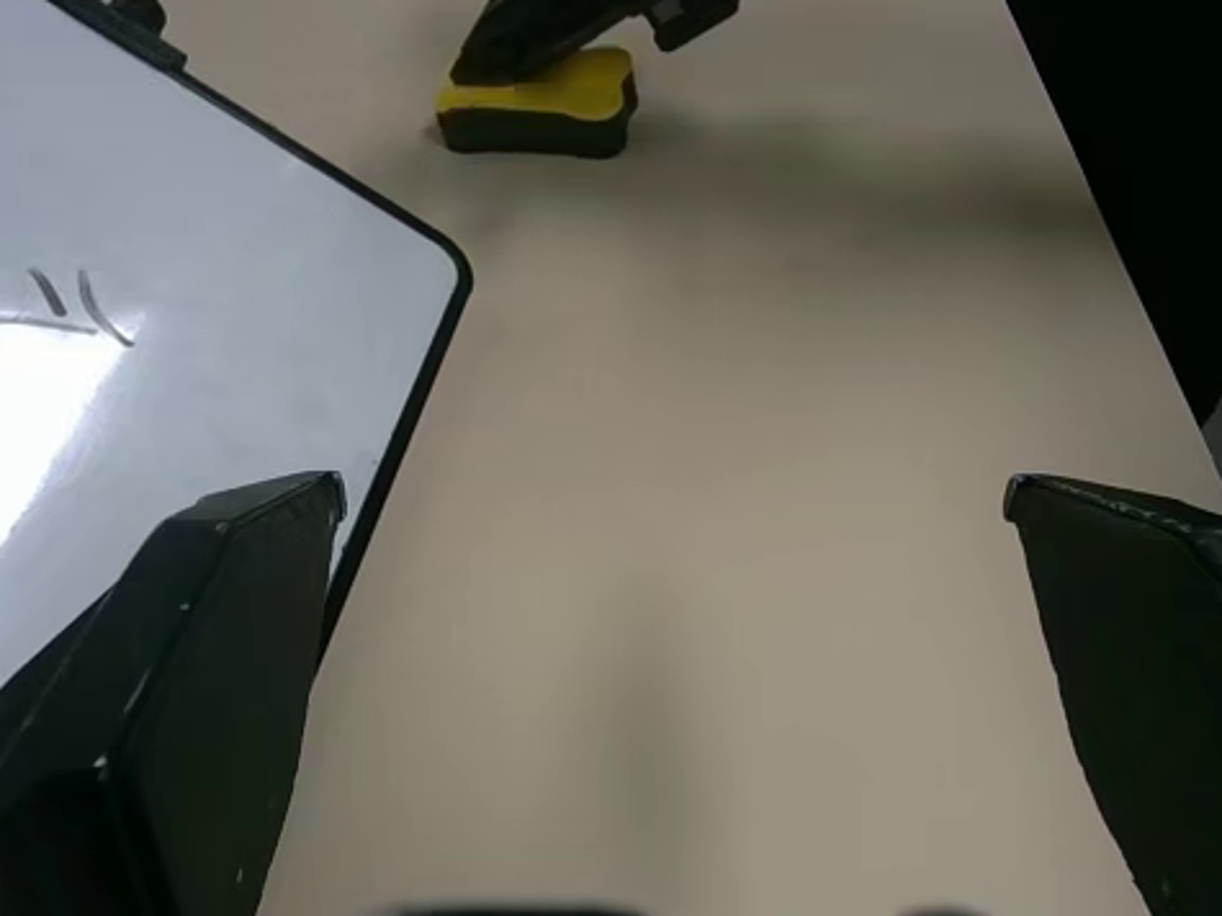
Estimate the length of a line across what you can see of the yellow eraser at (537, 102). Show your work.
Actual size ≈ 7.0 cm
Endpoints: (436, 102), (634, 102)
Size in the image = 634 − 436 = 198 px
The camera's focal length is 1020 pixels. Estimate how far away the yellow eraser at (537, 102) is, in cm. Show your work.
Distance = focal length × actual size ÷ size in the image = 1020 × 7.0 ÷ 198 = 36.1 cm
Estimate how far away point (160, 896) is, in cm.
6.3
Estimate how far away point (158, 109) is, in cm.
24.4
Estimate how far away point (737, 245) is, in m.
0.317
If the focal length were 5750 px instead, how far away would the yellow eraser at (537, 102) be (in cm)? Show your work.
Distance = focal length × actual size ÷ size in the image = 5750 × 7.0 ÷ 198 = 203.3 cm
